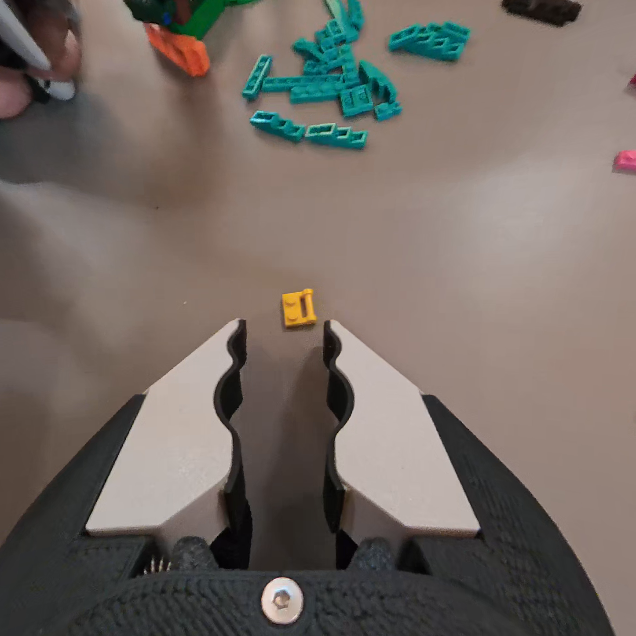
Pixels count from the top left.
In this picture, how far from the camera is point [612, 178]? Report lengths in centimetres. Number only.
18.8
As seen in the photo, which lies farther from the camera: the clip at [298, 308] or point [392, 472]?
clip at [298, 308]
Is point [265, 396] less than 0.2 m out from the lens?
yes
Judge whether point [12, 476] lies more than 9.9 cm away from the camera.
yes
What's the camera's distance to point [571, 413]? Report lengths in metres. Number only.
0.145
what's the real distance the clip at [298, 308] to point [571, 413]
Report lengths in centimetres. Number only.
11.7
